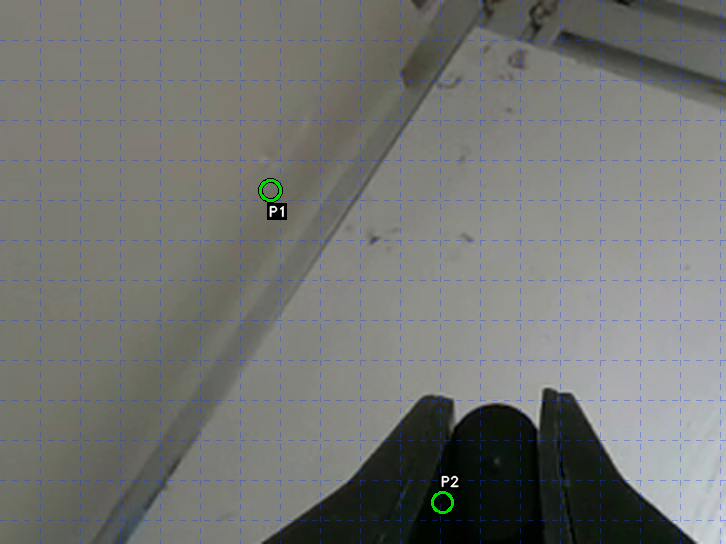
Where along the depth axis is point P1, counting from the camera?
456 millimeters
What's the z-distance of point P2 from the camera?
110 millimeters
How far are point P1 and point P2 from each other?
355 millimeters
